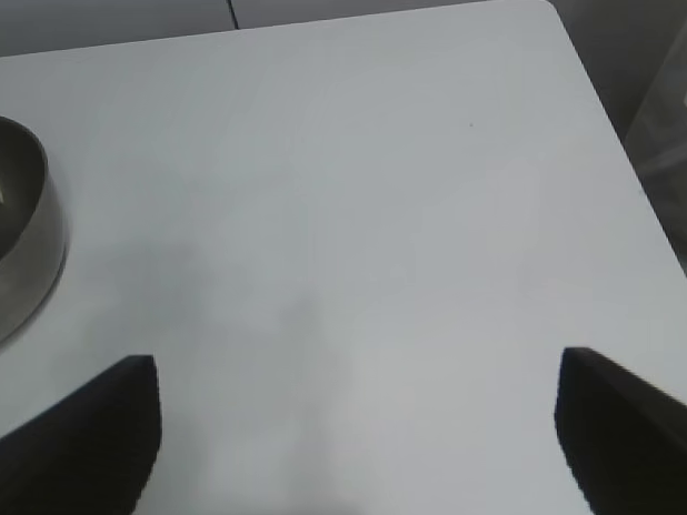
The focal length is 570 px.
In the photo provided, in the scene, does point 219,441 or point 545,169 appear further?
point 545,169

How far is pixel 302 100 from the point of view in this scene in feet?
1.771

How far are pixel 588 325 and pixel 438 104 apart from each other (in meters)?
0.247

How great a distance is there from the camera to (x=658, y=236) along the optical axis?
421 millimetres

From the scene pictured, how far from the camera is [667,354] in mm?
364

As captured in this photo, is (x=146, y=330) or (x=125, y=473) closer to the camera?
(x=125, y=473)

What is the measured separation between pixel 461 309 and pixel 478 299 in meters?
0.015

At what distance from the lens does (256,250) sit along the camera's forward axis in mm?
435

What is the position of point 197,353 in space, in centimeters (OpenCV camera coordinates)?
(-9.7, 6.4, 38.2)

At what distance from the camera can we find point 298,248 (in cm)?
43.4

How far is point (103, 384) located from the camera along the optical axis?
10.3cm

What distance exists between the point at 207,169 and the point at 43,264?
159 mm

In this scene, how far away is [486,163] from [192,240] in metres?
0.248

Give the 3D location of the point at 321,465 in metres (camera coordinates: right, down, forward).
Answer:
(-0.012, 0.120, 0.331)

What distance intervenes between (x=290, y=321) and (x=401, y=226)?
116 millimetres

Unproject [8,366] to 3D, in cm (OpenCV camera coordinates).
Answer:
(-22.0, 7.2, 38.2)

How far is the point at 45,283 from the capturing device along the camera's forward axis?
392mm

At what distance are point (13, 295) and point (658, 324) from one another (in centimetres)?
41.3

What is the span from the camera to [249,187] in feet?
1.562

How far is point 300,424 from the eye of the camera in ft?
1.139

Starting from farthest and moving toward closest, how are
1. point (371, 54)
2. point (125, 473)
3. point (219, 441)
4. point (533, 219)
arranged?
point (371, 54) → point (533, 219) → point (219, 441) → point (125, 473)

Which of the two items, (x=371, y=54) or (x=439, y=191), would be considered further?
(x=371, y=54)

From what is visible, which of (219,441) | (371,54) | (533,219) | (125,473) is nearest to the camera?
(125,473)
